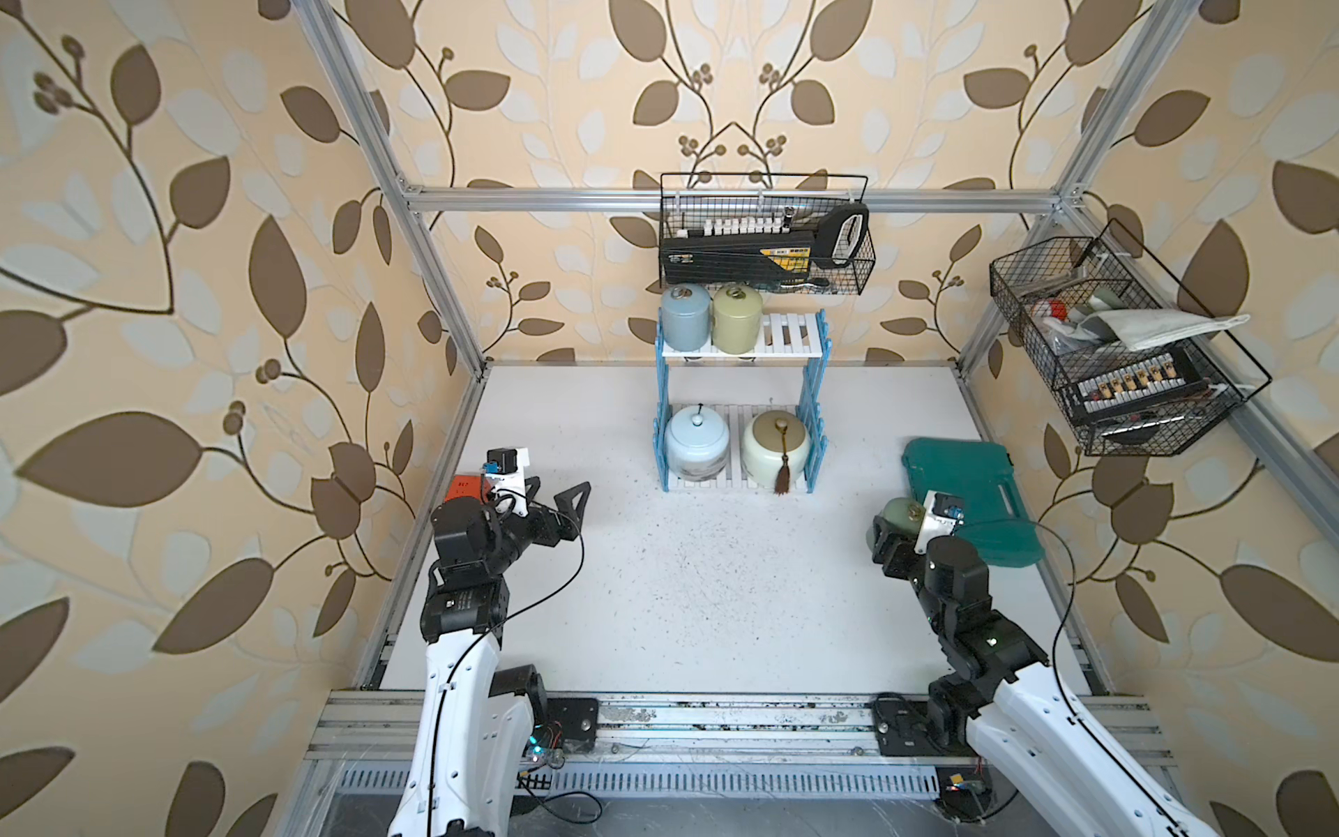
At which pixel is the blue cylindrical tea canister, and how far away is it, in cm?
(686, 307), 81.2 cm
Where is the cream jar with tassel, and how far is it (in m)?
(775, 441), 0.937 m
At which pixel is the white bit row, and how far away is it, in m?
(748, 225), 0.844 m
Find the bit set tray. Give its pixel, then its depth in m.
(1172, 374), 0.659 m
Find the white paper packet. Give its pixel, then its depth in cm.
(1137, 329), 65.1 cm
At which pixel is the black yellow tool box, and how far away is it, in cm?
(757, 258), 84.0 cm
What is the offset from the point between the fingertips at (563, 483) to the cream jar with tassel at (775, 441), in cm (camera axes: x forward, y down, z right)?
15.2, -5.5, 34.9
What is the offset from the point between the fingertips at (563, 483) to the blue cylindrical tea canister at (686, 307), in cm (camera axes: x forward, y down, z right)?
2.8, -27.3, 18.8
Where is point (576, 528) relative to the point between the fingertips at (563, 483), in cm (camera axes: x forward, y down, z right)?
-7.7, 5.2, 3.7
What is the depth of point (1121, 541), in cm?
83.1
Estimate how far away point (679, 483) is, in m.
1.000
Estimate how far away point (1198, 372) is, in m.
0.656
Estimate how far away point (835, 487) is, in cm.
102.1
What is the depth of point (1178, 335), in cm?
61.8
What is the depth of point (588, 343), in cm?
122.2
